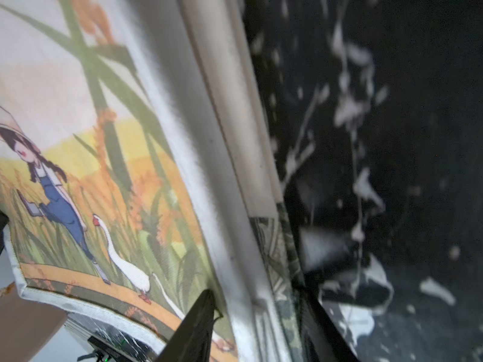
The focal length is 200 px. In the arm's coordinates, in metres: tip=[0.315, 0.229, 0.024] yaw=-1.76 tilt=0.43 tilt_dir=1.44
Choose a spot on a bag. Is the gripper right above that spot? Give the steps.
Bag: at (85, 157)
Where the gripper would land: (258, 299)
Gap right in the image ~ -0.095 m
Gap up in the image ~ 0.053 m
Image right, in the arm's axes = (cos(yaw), sin(yaw)) = (cos(-1.76), sin(-1.76)) = (-0.188, -0.982)
Image up, in the arm's axes = (-sin(yaw), cos(yaw)) = (0.982, -0.188)
Move = gap right * image right + gap up * image up = -0.095 * (-0.188, -0.982) + 0.053 * (0.982, -0.188) = (0.070, 0.083) m
Target = tip + move = (0.315, 0.229) + (0.070, 0.083) = (0.385, 0.312) m
Distance to move = sqrt(0.070**2 + 0.083**2) = 0.109 m
Lined up (within 0.02 m)? 0.109 >= 0.02, so no
